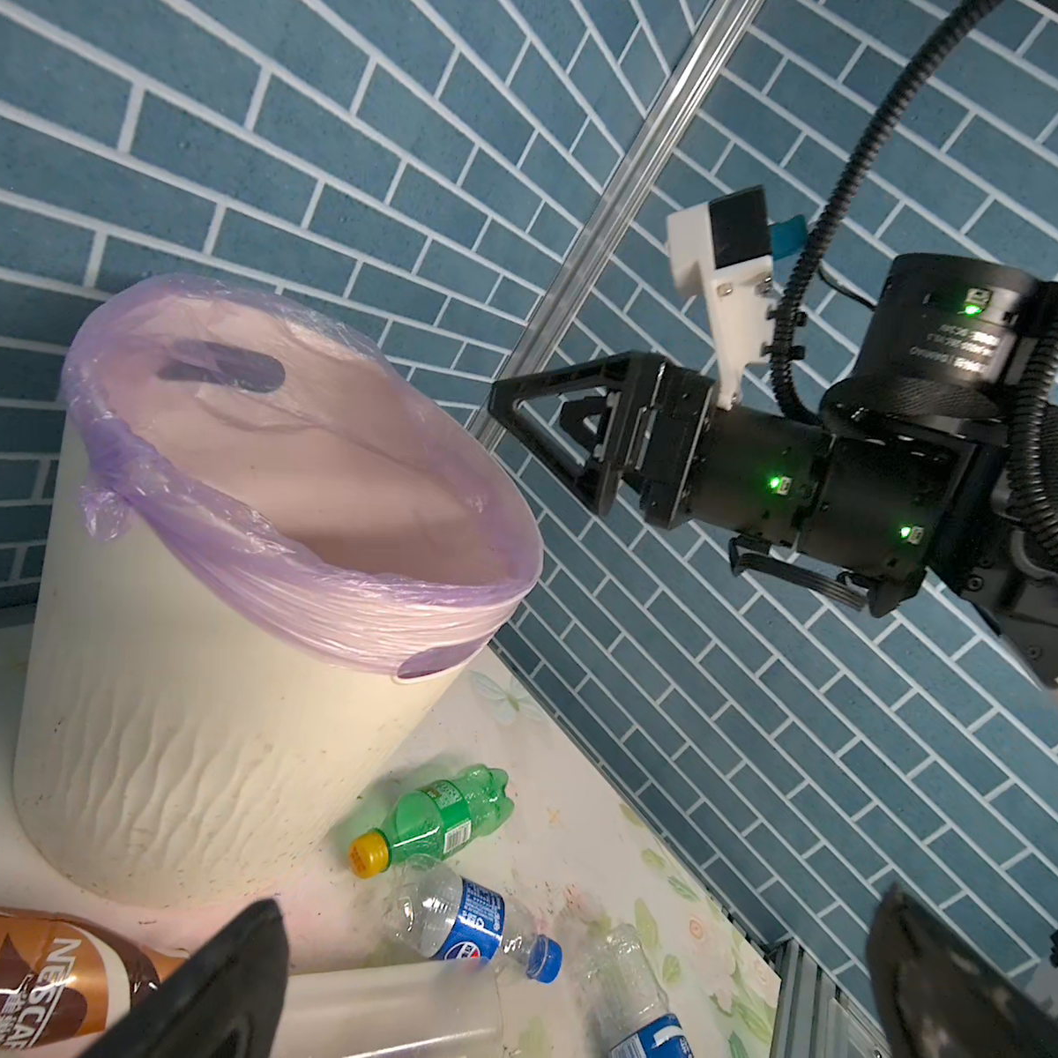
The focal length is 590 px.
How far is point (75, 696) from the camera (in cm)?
30.8
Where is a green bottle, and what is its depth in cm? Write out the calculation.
Pixel: (447, 813)
Edges: (350, 856), (506, 793)
Apparent span = √((506 − 350)² + (856 − 793)²) = 168 px
True span ≈ 14.9 cm
Distance = focal length × true span ÷ apparent span = 590 × 14.9 ÷ 168 = 52.3 cm
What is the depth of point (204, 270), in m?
0.42
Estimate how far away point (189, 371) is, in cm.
36.9
